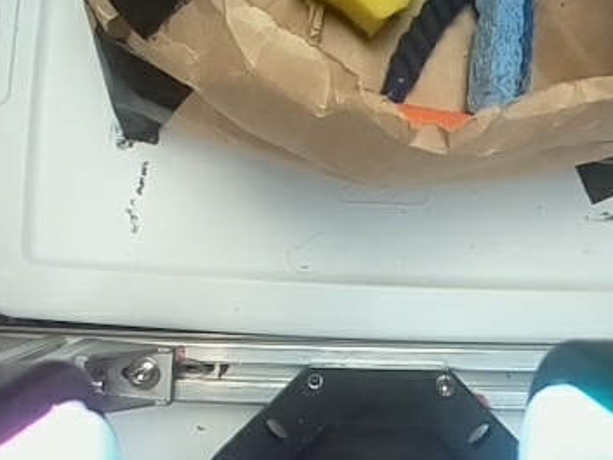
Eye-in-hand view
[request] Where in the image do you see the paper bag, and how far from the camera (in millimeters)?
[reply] (341, 125), 164 mm
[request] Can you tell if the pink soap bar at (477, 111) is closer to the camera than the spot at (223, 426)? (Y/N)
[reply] This photo doesn't show any pink soap bar.
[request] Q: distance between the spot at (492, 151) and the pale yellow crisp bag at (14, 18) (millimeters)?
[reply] There isn't a pale yellow crisp bag in this view.
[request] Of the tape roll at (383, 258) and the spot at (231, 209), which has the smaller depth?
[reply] I can't find the tape roll in this picture.
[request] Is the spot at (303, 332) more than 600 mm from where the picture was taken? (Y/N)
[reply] N
